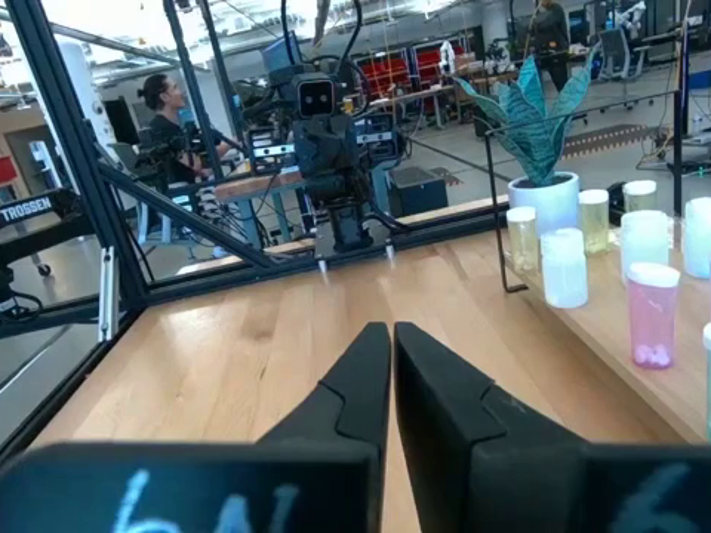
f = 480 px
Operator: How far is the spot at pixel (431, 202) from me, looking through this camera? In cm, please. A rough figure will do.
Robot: Approx. 243 cm
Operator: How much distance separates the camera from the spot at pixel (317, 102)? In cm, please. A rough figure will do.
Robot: Approx. 60 cm
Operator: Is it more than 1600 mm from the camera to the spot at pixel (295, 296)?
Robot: No
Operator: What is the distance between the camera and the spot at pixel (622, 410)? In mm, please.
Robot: Approx. 336 mm
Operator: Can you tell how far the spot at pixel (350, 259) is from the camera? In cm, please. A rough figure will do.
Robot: Approx. 76 cm
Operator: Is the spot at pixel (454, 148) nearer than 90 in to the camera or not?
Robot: No
